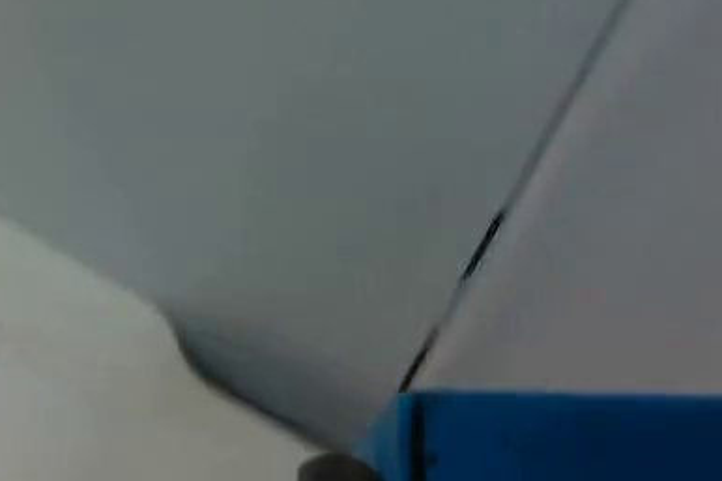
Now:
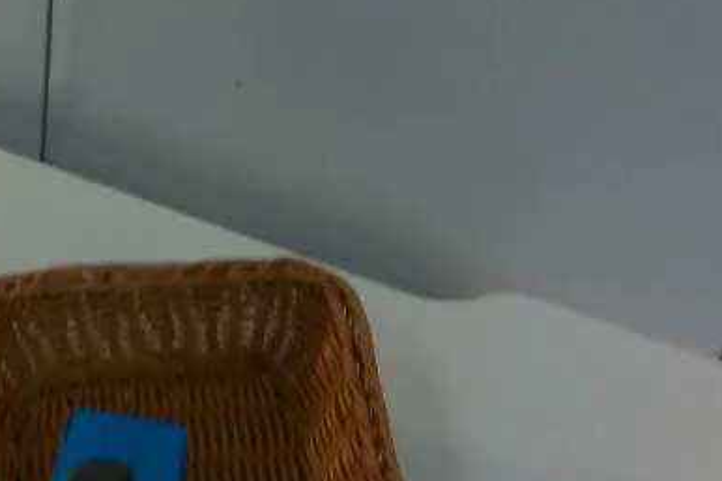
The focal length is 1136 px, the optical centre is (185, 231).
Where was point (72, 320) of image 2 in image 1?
out of view
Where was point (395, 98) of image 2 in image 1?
out of view
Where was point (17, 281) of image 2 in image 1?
out of view
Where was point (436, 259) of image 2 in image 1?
out of view
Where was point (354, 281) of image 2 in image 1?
out of view
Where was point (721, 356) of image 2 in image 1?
out of view
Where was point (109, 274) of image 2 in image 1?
out of view
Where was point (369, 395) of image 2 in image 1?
out of view
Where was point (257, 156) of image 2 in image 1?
out of view
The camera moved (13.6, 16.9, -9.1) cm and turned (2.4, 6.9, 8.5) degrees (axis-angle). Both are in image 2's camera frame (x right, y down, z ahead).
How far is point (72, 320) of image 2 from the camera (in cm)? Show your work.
Match in image 1: out of view, so can't triangulate
Estimated depth ≈ 52.9 cm
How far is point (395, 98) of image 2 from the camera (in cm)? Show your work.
Match in image 1: out of view, so can't triangulate
Estimated depth ≈ 57.3 cm
